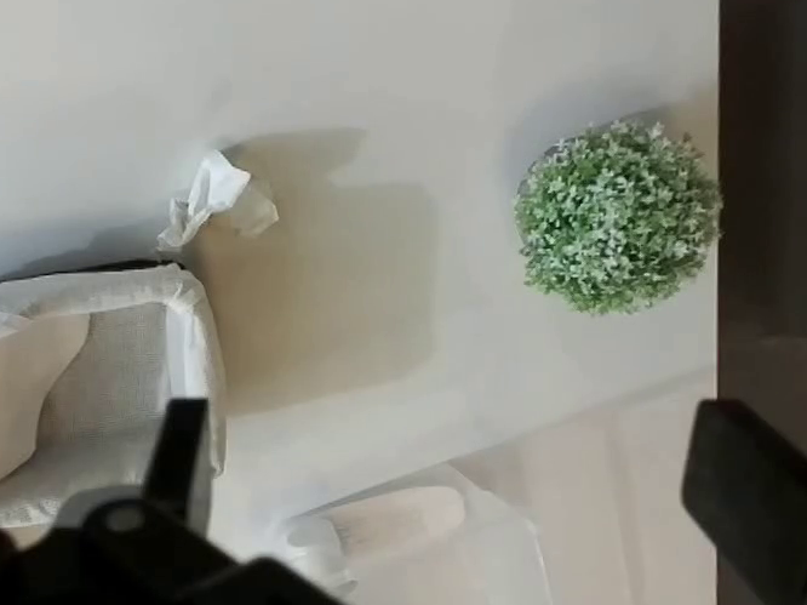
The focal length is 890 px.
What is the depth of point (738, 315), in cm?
117.4
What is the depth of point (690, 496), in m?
0.160
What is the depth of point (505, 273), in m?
0.643
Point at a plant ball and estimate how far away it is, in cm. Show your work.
Pixel: (617, 221)
Opposite edges: (600, 125), (637, 311)
Apparent size = √((637 - 600)² + (311 - 125)²) = 190 px
True size ≈ 11.6 cm
Distance = focal length · true size / apparent size = 890 · 11.6 / 190 = 54.3 cm
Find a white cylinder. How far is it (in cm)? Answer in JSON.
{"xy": [319, 551], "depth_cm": 65.7}
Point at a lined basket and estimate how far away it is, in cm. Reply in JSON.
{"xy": [120, 360], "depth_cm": 59.8}
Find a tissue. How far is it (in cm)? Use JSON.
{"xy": [223, 192], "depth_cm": 54.2}
